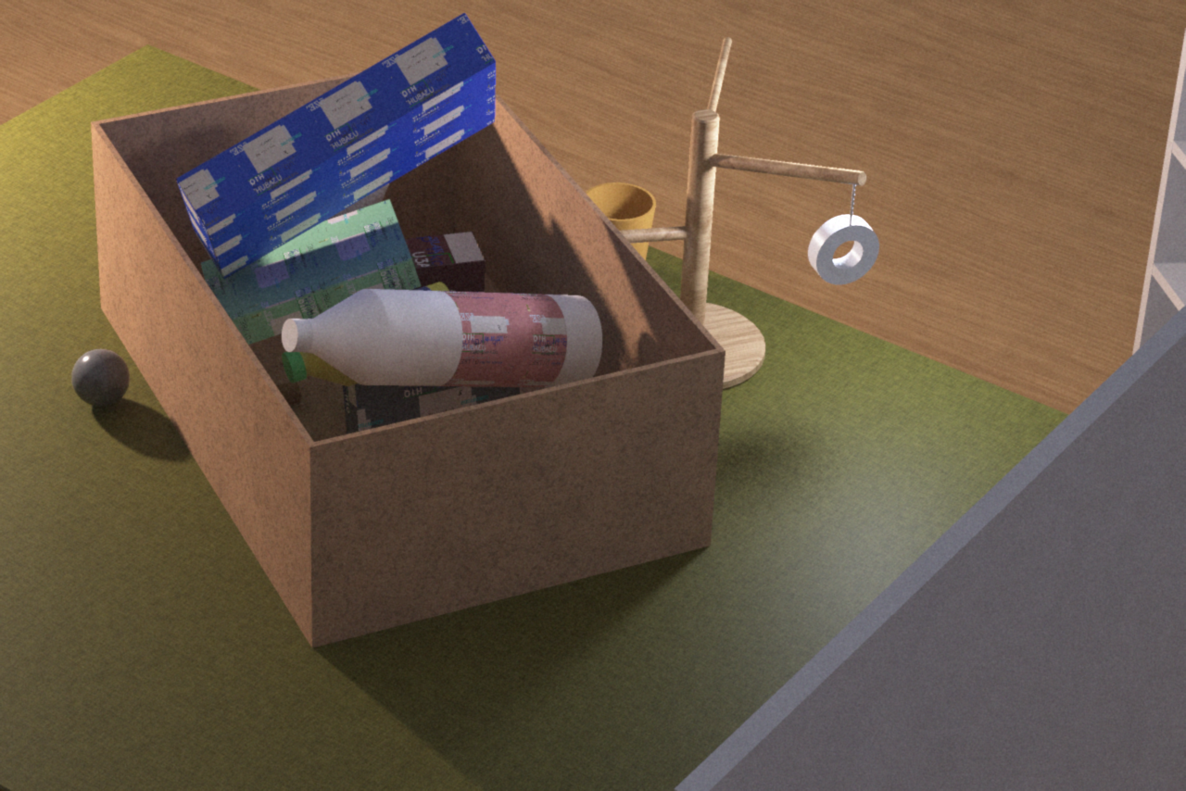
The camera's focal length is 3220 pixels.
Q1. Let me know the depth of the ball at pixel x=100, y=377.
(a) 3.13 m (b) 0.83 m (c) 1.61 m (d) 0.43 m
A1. (a)

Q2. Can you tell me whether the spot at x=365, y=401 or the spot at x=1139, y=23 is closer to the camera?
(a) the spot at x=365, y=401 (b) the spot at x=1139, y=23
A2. (a)

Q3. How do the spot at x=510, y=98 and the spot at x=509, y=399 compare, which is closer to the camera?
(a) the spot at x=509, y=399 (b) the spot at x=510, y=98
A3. (a)

